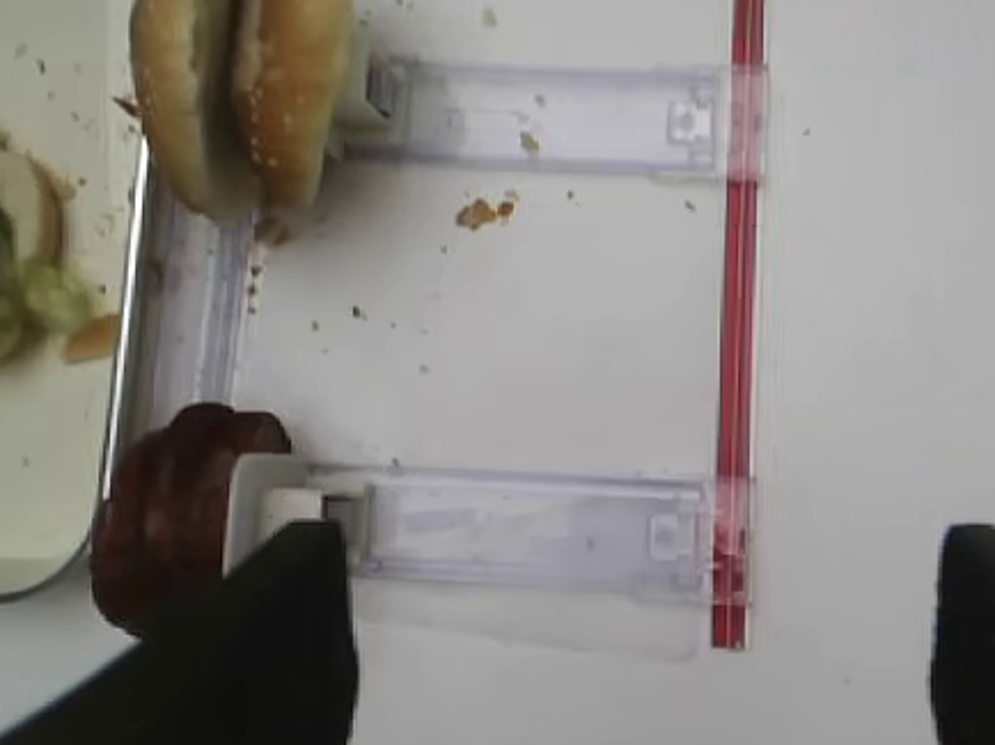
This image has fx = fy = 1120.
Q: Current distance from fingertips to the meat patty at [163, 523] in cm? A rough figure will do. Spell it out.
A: twenty-one centimetres
